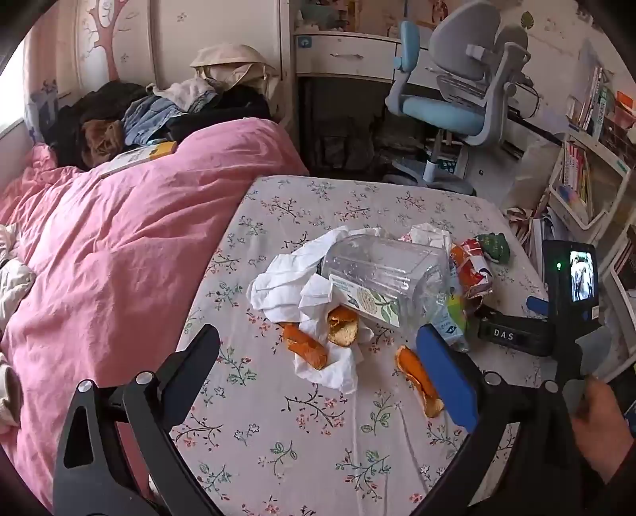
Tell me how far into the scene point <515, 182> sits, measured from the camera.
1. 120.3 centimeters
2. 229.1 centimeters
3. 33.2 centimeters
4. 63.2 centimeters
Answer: 4
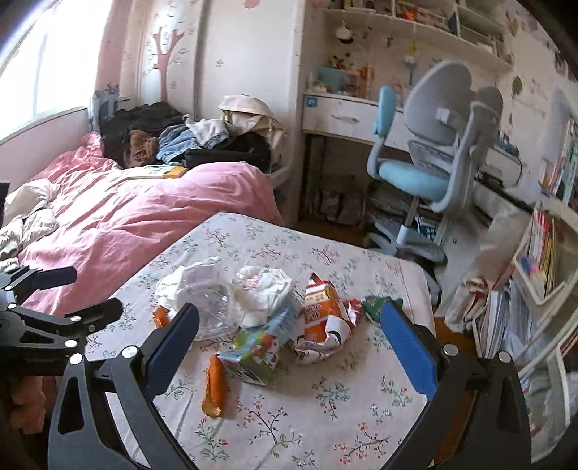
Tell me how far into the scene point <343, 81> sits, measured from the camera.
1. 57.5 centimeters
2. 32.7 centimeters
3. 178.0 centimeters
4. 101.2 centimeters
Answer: 4
